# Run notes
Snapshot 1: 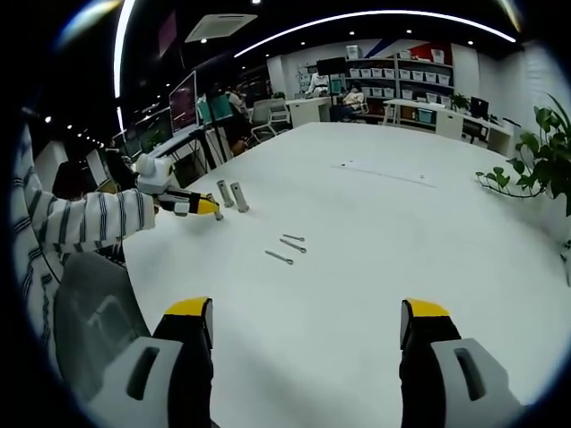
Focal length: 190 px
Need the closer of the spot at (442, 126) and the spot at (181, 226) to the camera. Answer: The spot at (181, 226).
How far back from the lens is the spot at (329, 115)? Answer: ~11.6 feet.
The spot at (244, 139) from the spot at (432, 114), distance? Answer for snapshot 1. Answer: ~14.0 feet.
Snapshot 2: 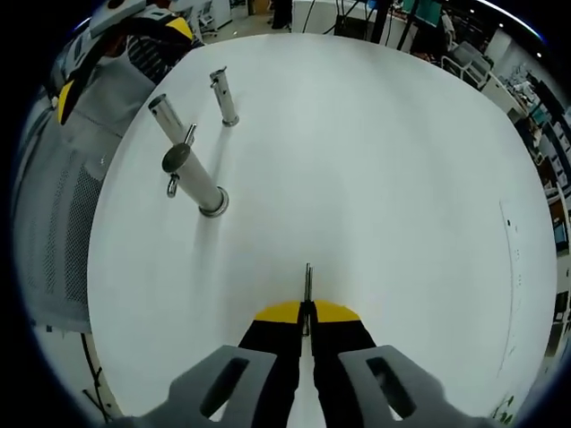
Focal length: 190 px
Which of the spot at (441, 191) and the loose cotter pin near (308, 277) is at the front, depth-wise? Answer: The loose cotter pin near (308, 277).
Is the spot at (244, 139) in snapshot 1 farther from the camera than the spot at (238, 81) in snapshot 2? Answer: Yep.
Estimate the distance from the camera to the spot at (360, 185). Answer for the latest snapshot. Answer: ~0.5 feet.
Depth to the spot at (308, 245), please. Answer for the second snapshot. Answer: ~0.4 feet.
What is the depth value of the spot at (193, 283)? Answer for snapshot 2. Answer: ~0.4 feet.
